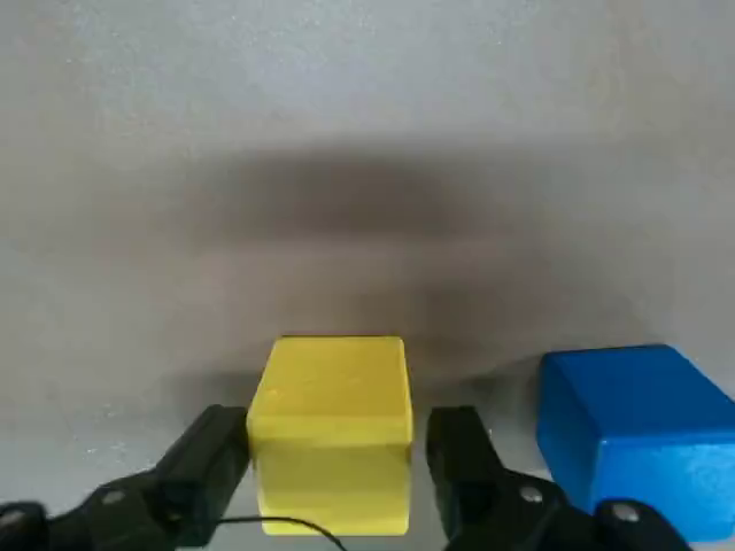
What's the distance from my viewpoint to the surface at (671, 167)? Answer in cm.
14.6 cm
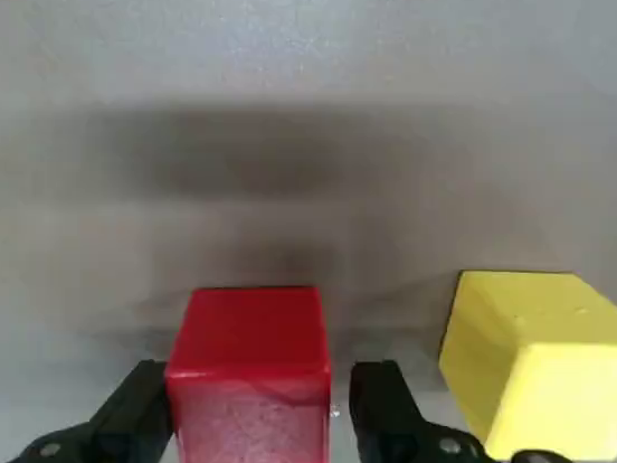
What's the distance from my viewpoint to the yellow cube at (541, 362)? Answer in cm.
13.1 cm
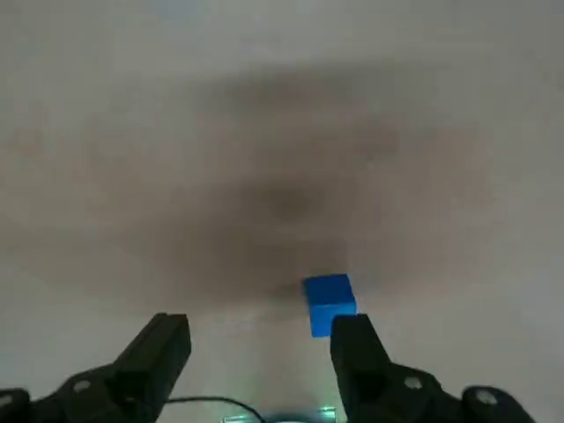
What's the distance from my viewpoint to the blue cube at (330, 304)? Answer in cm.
36.0 cm
